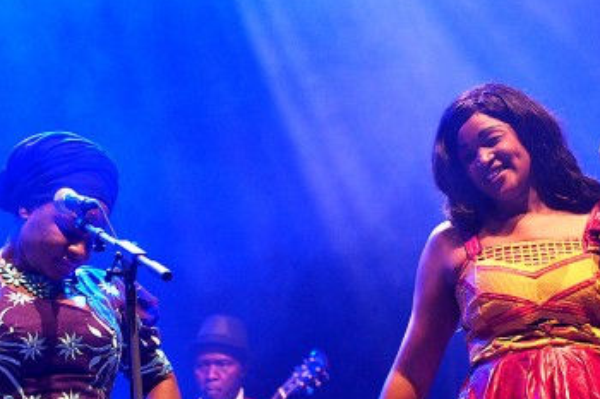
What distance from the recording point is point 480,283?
9.69 ft

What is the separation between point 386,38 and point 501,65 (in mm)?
729

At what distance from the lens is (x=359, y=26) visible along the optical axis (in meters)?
7.25

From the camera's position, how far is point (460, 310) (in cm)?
309

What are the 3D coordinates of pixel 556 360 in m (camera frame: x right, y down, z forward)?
(0.62, 0.39, 2.79)

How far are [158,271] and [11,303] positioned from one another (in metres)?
0.63

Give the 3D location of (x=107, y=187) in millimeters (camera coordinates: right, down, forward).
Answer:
(-567, -35, 3435)

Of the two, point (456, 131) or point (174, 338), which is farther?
point (174, 338)

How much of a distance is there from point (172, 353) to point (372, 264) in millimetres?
1390

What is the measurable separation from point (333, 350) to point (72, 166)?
419 centimetres

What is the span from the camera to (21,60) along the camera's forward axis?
704 cm

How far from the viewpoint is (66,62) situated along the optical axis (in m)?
7.17

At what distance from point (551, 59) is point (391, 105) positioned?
1020 millimetres

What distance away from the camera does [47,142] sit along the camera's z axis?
11.0 feet

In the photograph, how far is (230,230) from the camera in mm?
7413

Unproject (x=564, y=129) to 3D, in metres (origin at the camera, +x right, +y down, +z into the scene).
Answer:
(0.76, -0.20, 3.33)

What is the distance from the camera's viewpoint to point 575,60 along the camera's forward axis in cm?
704

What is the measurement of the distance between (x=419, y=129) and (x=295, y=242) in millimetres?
1062

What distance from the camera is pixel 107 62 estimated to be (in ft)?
23.8

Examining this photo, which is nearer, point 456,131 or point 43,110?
point 456,131
